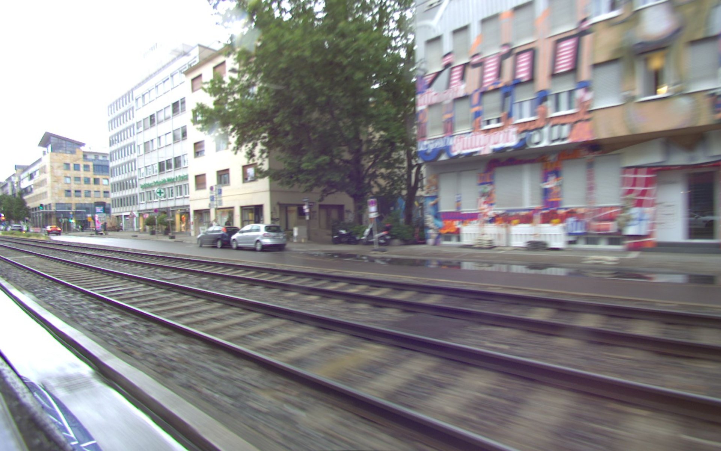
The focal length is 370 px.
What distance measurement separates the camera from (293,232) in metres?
27.4

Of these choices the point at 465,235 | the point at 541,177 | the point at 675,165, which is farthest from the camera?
the point at 465,235

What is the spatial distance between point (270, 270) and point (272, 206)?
60.4ft

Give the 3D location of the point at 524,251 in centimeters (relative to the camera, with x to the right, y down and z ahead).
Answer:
(746, 117, 1653)

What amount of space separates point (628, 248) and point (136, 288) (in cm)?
1729

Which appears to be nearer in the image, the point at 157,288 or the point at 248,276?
the point at 157,288

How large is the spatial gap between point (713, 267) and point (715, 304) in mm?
6380

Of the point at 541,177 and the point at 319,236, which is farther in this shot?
the point at 319,236

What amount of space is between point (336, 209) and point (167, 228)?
21834mm

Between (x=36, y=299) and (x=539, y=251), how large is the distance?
16.7m

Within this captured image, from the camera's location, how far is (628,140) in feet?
47.5

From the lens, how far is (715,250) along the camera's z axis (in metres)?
13.0

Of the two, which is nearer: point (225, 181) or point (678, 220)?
point (678, 220)

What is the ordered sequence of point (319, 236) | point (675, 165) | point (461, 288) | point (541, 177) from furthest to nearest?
1. point (319, 236)
2. point (541, 177)
3. point (675, 165)
4. point (461, 288)

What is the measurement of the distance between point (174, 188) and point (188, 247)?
1703 centimetres

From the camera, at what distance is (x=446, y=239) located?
2027 centimetres

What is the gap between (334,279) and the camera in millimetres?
9456

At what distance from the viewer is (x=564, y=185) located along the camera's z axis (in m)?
16.3

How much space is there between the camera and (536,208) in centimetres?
1705

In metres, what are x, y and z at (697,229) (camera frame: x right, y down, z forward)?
(14.22, 0.21, 15.57)

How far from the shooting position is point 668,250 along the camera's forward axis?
13853mm

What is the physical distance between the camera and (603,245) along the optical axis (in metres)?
15.4

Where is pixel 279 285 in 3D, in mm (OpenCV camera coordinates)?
(-1977, 1567, 9866)
